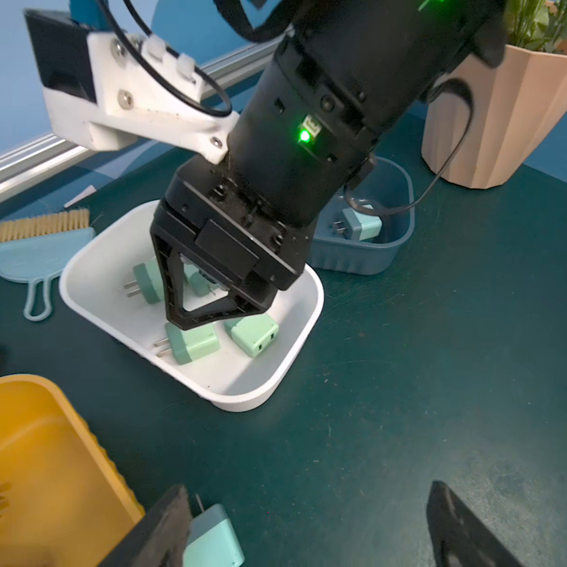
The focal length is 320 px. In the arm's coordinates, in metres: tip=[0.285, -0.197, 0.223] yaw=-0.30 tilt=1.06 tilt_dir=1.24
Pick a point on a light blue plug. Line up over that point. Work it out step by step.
Light blue plug: pixel (211, 541)
Going straight down, the gripper lands at: (297, 514)
Gap right in the image ≈ -0.064 m
Gap up in the image ≈ -0.016 m
Image right, in the arm's axes = (cos(yaw), sin(yaw)) = (cos(-0.30), sin(-0.30)) = (0.955, -0.296)
Image up, in the arm's axes = (-sin(yaw), cos(yaw)) = (0.296, 0.955)
Move = gap right × image right + gap up × image up = -0.064 × (0.955, -0.296) + (-0.016) × (0.296, 0.955) = (-0.066, 0.004) m
New position = tip + move = (0.285, -0.197) + (-0.066, 0.004) = (0.219, -0.193) m
Length of the move = √((-0.066)² + 0.004²) = 0.066 m
Lined up before the move (within 0.02 m)? 0.066 ≥ 0.02, so no
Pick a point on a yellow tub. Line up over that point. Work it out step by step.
Yellow tub: pixel (23, 442)
Going straight down, the gripper lands at: (297, 514)
Gap right in the image ≈ -0.244 m
Gap up in the image ≈ 0.052 m
Image right, in the arm's axes = (cos(yaw), sin(yaw)) = (cos(-0.30), sin(-0.30)) = (0.955, -0.296)
Image up, in the arm's axes = (-sin(yaw), cos(yaw)) = (0.296, 0.955)
Move = gap right × image right + gap up × image up = -0.244 × (0.955, -0.296) + 0.052 × (0.296, 0.955) = (-0.218, 0.122) m
New position = tip + move = (0.285, -0.197) + (-0.218, 0.122) = (0.067, -0.075) m
Length of the move = √((-0.218)² + 0.122²) = 0.250 m
Lined up before the move (within 0.02 m)? 0.250 ≥ 0.02, so no
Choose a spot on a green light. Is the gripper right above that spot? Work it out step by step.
Green light: pixel (305, 136)
Going straight down, the gripper lands at: (297, 514)
Gap right in the image ≈ -0.002 m
Gap up in the image ≈ 0.111 m
Image right, in the arm's axes = (cos(yaw), sin(yaw)) = (cos(-0.30), sin(-0.30)) = (0.955, -0.296)
Image up, in the arm's axes = (-sin(yaw), cos(yaw)) = (0.296, 0.955)
Move = gap right × image right + gap up × image up = -0.002 × (0.955, -0.296) + 0.111 × (0.296, 0.955) = (0.031, 0.107) m
New position = tip + move = (0.285, -0.197) + (0.031, 0.107) = (0.316, -0.090) m
Length of the move = √(0.031² + 0.107²) = 0.111 m
Lined up (within 0.02 m)? 0.111 ≥ 0.02, so no
